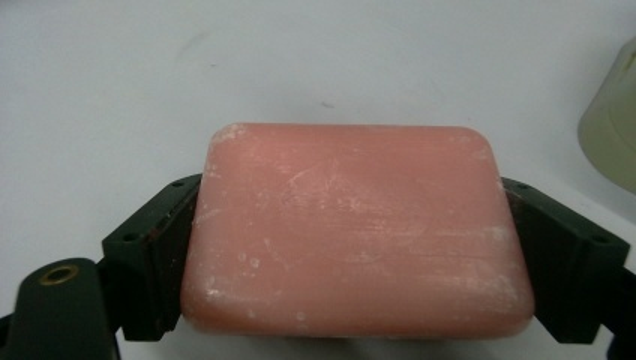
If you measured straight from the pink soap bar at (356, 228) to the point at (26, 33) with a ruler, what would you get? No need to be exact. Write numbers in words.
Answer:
seven inches
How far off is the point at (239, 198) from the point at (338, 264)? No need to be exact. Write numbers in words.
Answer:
one inch
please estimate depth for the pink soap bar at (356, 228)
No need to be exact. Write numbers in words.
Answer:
three inches
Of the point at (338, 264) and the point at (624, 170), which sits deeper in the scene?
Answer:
the point at (624, 170)
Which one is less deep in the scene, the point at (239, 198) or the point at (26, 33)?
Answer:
the point at (239, 198)
